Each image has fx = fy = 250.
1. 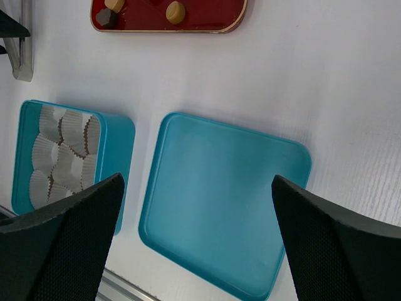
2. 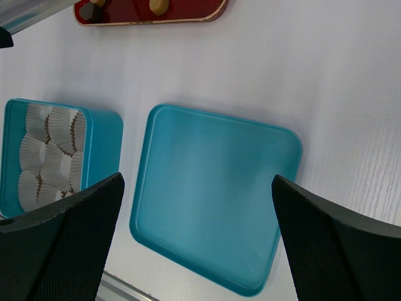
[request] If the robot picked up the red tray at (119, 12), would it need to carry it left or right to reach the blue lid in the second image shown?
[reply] right
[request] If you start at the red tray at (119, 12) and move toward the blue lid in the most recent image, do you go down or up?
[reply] down
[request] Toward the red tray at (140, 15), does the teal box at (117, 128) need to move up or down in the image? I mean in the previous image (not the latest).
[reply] up
